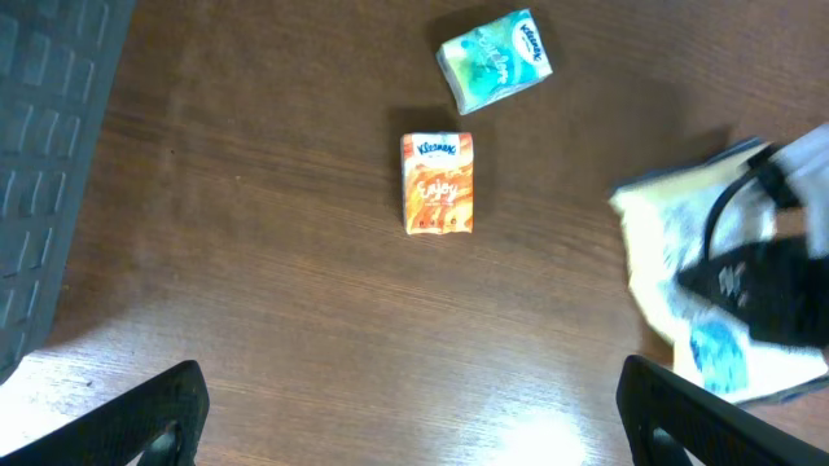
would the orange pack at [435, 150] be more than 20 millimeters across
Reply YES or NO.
YES
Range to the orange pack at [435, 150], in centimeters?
30.8 centimeters
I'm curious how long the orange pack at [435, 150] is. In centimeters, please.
7.3 centimeters
